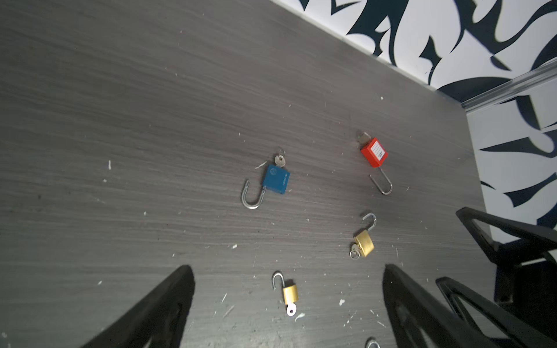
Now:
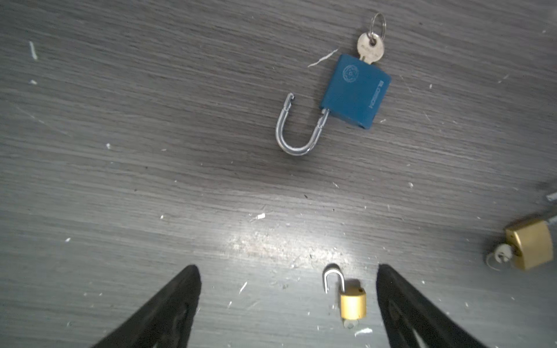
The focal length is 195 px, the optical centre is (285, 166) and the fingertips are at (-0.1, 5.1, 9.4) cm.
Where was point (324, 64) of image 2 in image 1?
[261, 167]
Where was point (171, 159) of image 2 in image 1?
[183, 218]
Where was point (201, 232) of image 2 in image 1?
[198, 262]
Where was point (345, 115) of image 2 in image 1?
[273, 189]
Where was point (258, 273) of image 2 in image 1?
[233, 286]
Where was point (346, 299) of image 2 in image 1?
[286, 290]
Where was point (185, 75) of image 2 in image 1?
[195, 174]
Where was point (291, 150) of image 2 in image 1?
[249, 207]
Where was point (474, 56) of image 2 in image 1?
[321, 163]
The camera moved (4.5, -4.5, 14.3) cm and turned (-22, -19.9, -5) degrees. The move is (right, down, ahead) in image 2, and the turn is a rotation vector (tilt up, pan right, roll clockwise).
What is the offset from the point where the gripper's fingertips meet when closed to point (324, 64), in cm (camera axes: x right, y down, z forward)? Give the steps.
Same point in image 1: (261, 167)
Lens distortion: small, but non-square pixels can throw off triangulation
Estimated depth: about 13.8 cm
Right of the camera: about 2.7 cm
Down from the camera: about -6.7 cm
From the fingertips = (right, down, depth) - fingertips = (2.7, -6.7, 13.8) - (-0.1, 5.1, 9.4) = (2.8, -11.8, 4.4) cm
Would closing now pinch that exact spot? no
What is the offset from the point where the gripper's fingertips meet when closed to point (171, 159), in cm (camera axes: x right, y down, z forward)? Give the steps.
Same point in image 1: (183, 218)
Lens distortion: small
With the camera's turn undone = (183, 218) rotated by (22, 19.9, 5) degrees = (260, 135)
Parallax in x = 260 - 171 = 89 px
Pixels from centre = 260 - 285 = -25 px
Depth = (focal length * move right - pixels from centre * move ahead) / parallax = (195 * 4.5 - (-25) * 14.3) / 89 = (877.5 - (-357.5)) / 89 = 1235 / 89 = 13.9 cm
Right of the camera = (x - centre x) * depth / focal length = (171 - 285) * 13.9 / 195 = -8.1 cm
Down from the camera = (y - centre y) * depth / focal length = (159 - 166) * 13.9 / 195 = -0.5 cm
From the fingertips = (right, down, depth) - fingertips = (-8.1, -0.5, 13.9) - (-0.1, 5.1, 9.4) = (-8.0, -5.6, 4.5) cm
Would closing now pinch that exact spot? no
